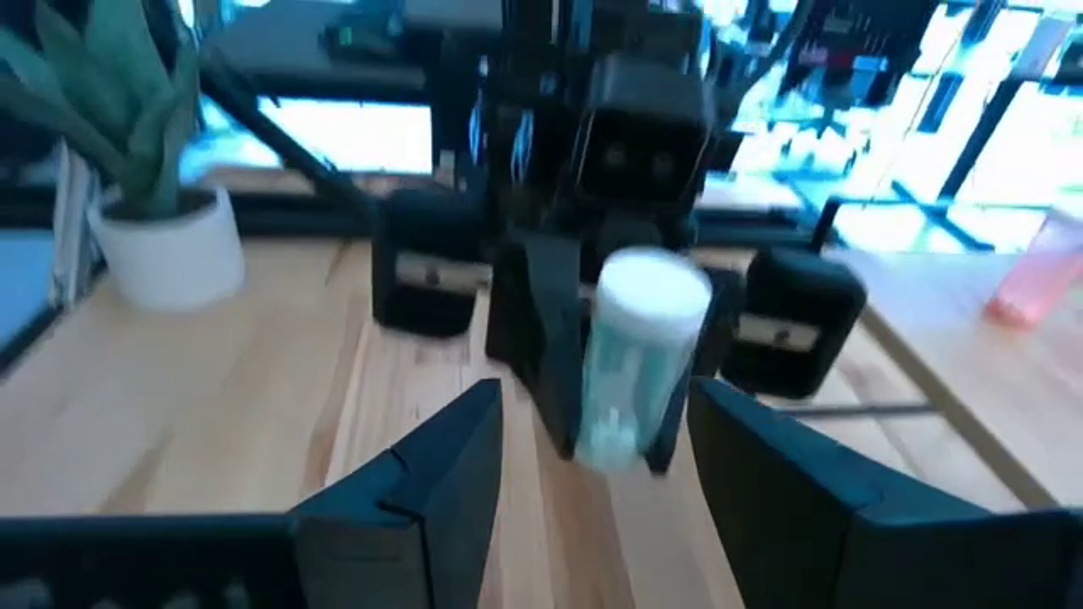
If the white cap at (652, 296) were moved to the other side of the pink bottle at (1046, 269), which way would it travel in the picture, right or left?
Right.
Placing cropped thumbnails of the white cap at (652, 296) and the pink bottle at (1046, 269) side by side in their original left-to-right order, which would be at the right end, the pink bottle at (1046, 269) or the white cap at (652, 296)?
The pink bottle.
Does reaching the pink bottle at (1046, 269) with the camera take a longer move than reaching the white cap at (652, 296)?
Yes.
